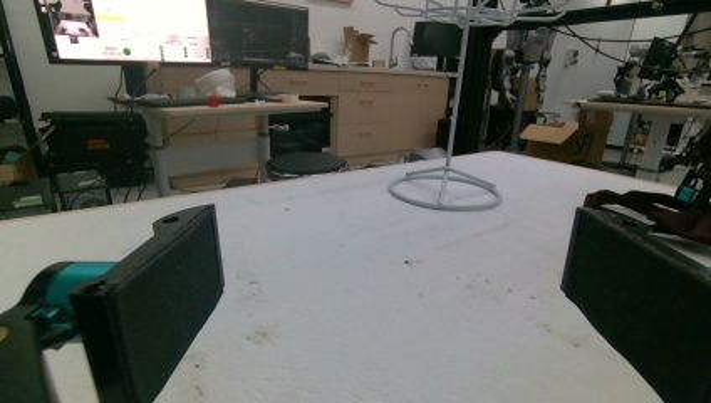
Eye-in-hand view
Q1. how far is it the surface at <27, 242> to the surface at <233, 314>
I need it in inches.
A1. About 8 inches

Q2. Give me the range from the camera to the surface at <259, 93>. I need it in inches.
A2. About 74 inches

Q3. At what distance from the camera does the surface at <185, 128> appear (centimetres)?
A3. About 176 centimetres

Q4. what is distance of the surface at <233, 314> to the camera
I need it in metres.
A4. About 0.22 metres

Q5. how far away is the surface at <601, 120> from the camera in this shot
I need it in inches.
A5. About 86 inches

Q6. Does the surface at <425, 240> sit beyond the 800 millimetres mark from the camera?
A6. No

